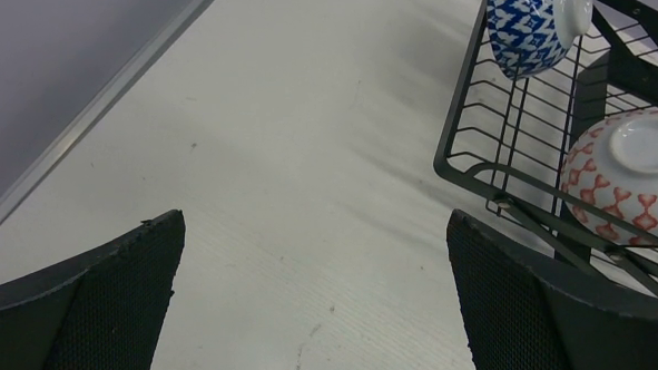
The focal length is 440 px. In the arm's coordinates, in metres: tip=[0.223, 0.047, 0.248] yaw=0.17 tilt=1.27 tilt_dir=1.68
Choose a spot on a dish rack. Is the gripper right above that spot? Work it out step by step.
Dish rack: at (539, 120)
Going straight down, the gripper lands at: (257, 314)
Error right in the image ≈ 0.307 m
Error up in the image ≈ 0.219 m
Image right, in the arm's axes = (cos(yaw), sin(yaw)) = (cos(0.17), sin(0.17)) = (0.986, 0.169)
Image up, in the arm's axes = (-sin(yaw), cos(yaw)) = (-0.169, 0.986)
Move = error right × image right + error up × image up = 0.307 × (0.986, 0.169) + 0.219 × (-0.169, 0.986) = (0.266, 0.268) m
New position = tip + move = (0.223, 0.047) + (0.266, 0.268) = (0.489, 0.315) m
Distance to move = √(0.266² + 0.268²) = 0.378 m
Lined up (within 0.02 m)? 0.378 ≥ 0.02, so no
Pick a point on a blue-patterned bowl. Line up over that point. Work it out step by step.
Blue-patterned bowl: at (539, 9)
Going straight down, the gripper lands at: (257, 314)
Error right in the image ≈ 0.188 m
Error up in the image ≈ 0.212 m
Image right, in the arm's axes = (cos(yaw), sin(yaw)) = (cos(0.17), sin(0.17)) = (0.986, 0.169)
Image up, in the arm's axes = (-sin(yaw), cos(yaw)) = (-0.169, 0.986)
Move = error right × image right + error up × image up = 0.188 × (0.986, 0.169) + 0.212 × (-0.169, 0.986) = (0.150, 0.241) m
New position = tip + move = (0.223, 0.047) + (0.150, 0.241) = (0.373, 0.288) m
Distance to move = √(0.150² + 0.241²) = 0.284 m
Lined up already (within 0.02 m)? 0.284 ≥ 0.02, so no
